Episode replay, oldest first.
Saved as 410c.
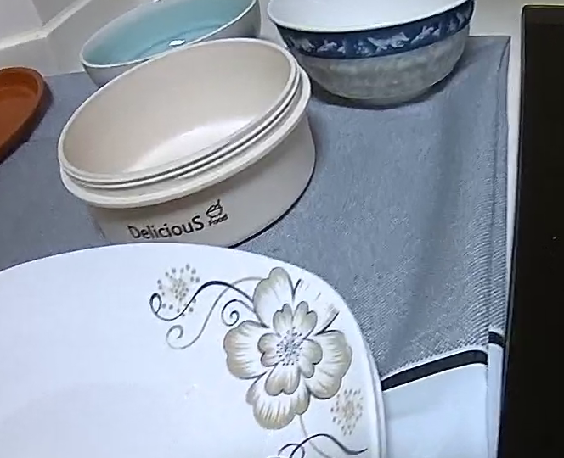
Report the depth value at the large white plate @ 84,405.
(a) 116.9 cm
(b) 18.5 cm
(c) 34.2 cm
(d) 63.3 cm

b

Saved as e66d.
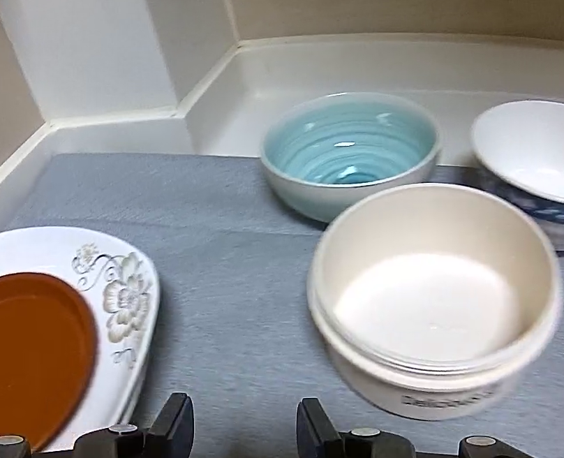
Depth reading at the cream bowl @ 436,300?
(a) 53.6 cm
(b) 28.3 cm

b

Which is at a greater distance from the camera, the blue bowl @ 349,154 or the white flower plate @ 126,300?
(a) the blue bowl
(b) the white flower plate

a

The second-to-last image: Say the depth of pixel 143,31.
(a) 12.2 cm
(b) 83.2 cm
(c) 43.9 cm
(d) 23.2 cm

c

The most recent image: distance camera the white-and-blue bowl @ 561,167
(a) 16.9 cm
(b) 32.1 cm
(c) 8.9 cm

b

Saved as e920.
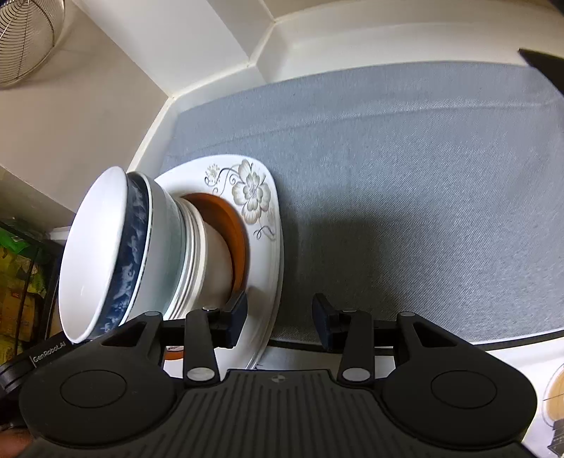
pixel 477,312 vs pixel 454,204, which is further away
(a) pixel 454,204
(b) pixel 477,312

a

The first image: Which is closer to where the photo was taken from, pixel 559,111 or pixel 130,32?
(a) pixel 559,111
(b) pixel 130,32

a

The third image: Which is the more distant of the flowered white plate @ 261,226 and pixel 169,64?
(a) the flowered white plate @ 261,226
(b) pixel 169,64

b

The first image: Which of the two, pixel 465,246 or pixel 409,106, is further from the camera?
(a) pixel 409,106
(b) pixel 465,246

a

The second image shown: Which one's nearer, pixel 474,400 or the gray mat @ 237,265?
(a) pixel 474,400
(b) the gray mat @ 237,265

a

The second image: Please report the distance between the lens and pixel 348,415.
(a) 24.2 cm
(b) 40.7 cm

a

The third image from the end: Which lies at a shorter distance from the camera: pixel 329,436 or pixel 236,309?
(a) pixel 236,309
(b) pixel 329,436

b

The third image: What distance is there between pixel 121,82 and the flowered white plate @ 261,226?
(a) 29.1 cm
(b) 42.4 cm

a

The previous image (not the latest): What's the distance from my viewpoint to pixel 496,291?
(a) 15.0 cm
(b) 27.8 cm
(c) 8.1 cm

b

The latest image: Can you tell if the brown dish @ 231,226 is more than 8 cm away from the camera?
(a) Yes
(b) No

a

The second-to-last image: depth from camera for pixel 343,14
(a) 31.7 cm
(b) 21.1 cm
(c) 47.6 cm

c

